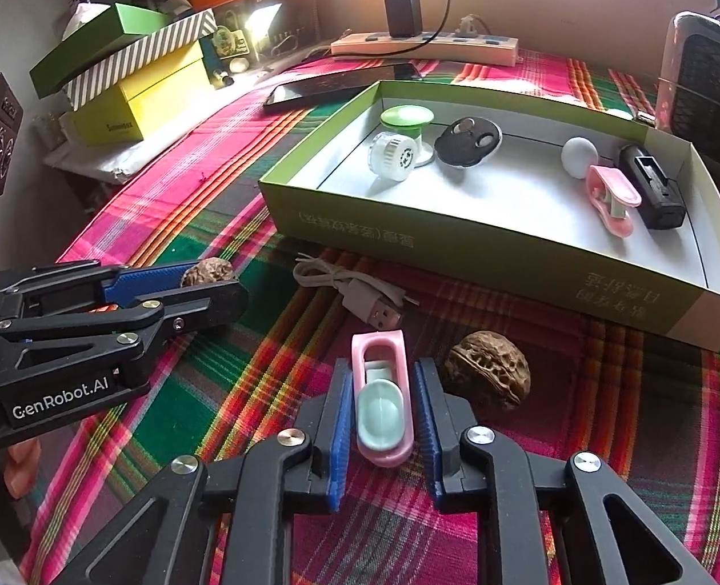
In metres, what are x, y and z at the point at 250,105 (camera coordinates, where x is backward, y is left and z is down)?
(-0.344, 0.127, -0.209)

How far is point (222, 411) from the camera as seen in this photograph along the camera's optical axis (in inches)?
5.22

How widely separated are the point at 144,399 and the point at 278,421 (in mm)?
73

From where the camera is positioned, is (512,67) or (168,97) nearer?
(512,67)

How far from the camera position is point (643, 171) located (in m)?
0.148

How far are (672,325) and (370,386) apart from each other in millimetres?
127

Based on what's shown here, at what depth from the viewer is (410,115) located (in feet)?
0.630

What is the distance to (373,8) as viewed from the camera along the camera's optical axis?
1.551 ft

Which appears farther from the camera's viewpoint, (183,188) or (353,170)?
(183,188)

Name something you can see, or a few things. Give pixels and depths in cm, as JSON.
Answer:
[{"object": "box", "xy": [440, 245], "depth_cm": 13.8}]

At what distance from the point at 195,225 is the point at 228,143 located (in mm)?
119

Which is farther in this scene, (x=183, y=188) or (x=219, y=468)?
(x=183, y=188)

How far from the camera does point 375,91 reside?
0.753ft

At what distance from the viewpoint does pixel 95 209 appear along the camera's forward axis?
29.96 inches

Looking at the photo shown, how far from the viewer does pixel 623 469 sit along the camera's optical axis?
0.288ft

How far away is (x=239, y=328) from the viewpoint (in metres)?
0.157

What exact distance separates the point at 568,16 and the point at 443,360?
548 mm

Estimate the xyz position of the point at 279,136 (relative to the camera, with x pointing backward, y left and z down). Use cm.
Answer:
(-27.6, 7.1, -13.3)
